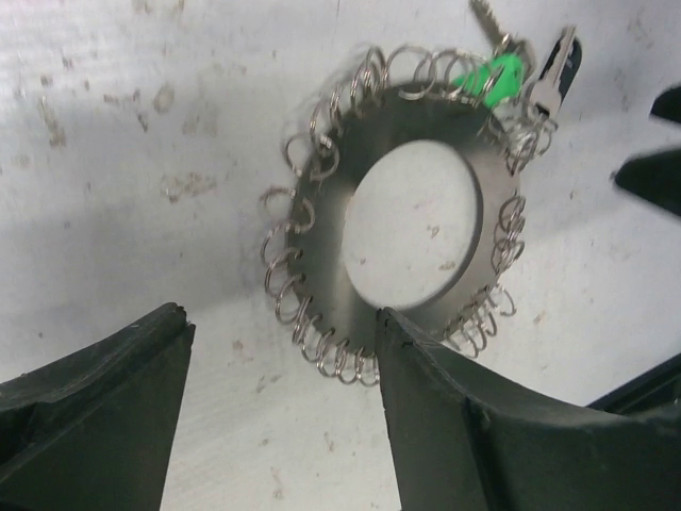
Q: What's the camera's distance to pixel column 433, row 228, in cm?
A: Estimated at 24.5 centimeters.
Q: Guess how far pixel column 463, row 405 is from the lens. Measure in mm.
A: That's 73 millimeters.
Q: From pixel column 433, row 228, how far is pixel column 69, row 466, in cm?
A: I'd say 20.5 centimeters.
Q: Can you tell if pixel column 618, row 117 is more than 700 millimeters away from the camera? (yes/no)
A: No.
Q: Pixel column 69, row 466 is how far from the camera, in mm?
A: I'd estimate 68 millimeters.
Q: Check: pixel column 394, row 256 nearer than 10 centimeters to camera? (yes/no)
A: No.
